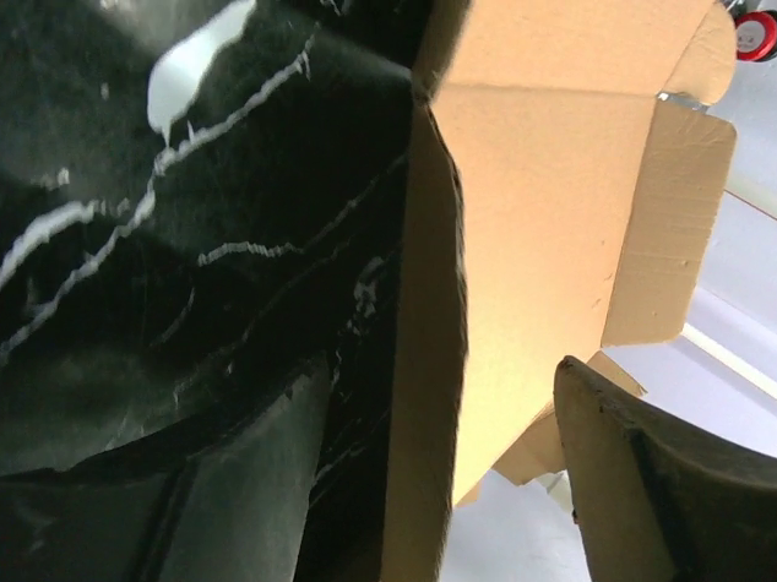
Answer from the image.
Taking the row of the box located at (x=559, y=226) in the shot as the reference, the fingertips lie below it.
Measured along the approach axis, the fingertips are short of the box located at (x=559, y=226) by 10.6 cm.
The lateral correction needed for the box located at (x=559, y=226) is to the right.
